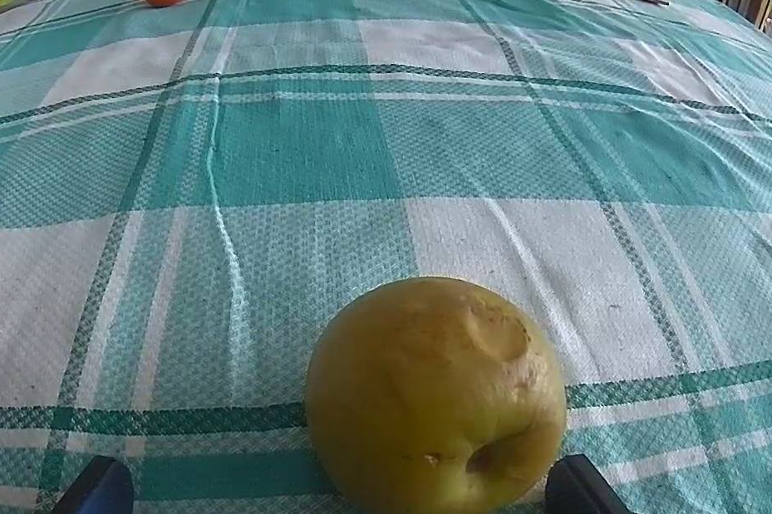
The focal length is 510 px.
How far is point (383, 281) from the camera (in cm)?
14.5
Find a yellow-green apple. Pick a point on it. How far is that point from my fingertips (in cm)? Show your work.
Where the fingertips would meet: at (340, 457), depth ≈ 12.9 cm
Yellow-green apple: at (437, 402), depth ≈ 7.9 cm
Ahead = object depth - fingertip depth = 7.9 - 12.9 = -5.0 cm
Right of the fingertips ≈ 1.5 cm
Down from the fingertips ≈ -2.3 cm
Total distance = sqrt(ahead^2 + right^2 + down^2) = sqrt((-5.0)^2 + 1.5^2 + (-2.3)^2) = 5.7 cm
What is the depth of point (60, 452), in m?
0.113
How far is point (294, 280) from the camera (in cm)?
14.6
